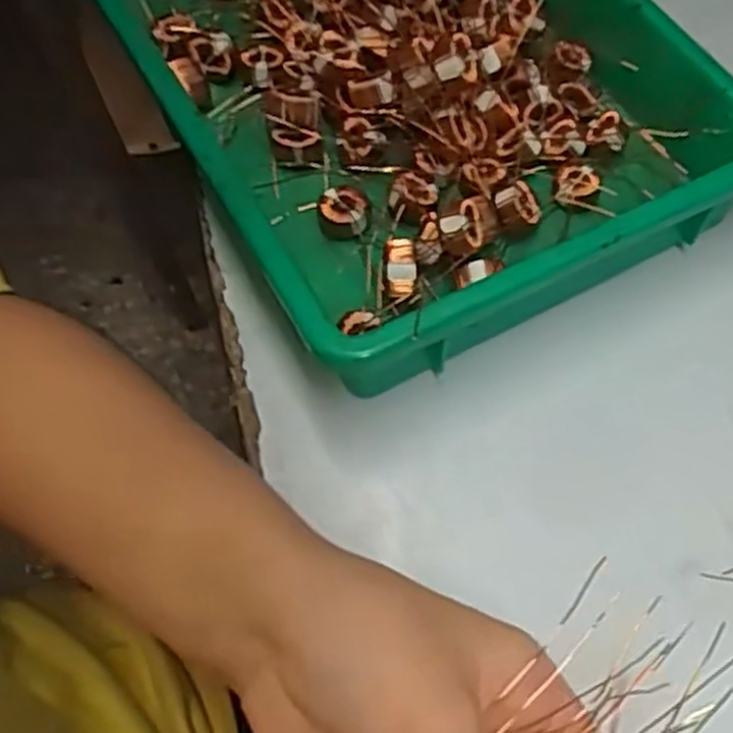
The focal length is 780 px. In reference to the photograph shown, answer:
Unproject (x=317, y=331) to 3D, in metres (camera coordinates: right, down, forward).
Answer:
(-0.014, -0.013, 0.304)

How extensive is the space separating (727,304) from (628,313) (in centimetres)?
5.3

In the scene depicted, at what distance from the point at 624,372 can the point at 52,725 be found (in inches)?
10.58

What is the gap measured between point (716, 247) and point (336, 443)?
21.8 centimetres

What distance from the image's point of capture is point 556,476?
32.8 cm

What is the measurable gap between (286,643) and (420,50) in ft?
0.888

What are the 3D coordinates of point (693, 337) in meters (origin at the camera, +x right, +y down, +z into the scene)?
(0.162, -0.015, 0.359)

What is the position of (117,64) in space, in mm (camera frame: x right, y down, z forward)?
(-231, -299, 862)

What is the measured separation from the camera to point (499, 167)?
39.5 cm

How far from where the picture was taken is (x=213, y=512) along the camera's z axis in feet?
0.823

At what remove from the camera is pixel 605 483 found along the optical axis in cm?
32.5

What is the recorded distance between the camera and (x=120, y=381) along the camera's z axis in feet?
1.023

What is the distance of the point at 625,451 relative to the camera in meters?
0.331

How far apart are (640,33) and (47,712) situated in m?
0.403

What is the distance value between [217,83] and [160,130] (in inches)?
19.64

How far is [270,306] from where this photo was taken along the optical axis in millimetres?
380

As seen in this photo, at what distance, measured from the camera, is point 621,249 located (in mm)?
325

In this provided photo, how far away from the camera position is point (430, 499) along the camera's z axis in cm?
33.4
